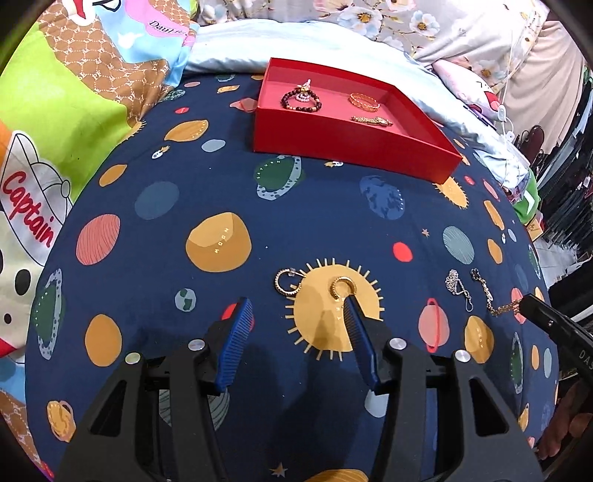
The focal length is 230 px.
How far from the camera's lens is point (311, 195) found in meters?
0.19

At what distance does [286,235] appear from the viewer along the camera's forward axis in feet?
0.54

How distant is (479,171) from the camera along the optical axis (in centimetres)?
33.3

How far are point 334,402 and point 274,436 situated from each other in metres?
0.04

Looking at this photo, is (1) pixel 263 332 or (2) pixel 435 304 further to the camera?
(2) pixel 435 304

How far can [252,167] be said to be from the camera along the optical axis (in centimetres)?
19.7

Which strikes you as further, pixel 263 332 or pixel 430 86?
pixel 430 86

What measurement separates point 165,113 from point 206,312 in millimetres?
276

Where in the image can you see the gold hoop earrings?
(343,288)

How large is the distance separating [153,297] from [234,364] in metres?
0.08

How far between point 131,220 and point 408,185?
0.28 metres

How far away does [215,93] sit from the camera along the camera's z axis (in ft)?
0.93

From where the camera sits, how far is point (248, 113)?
25.3cm

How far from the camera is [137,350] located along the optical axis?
10.0cm

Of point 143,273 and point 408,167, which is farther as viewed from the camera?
point 408,167

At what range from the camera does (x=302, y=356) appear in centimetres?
12.2

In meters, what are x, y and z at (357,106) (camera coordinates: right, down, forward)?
(0.104, -0.228, 0.329)

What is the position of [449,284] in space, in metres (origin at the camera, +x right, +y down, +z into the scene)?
(0.137, 0.039, 0.169)
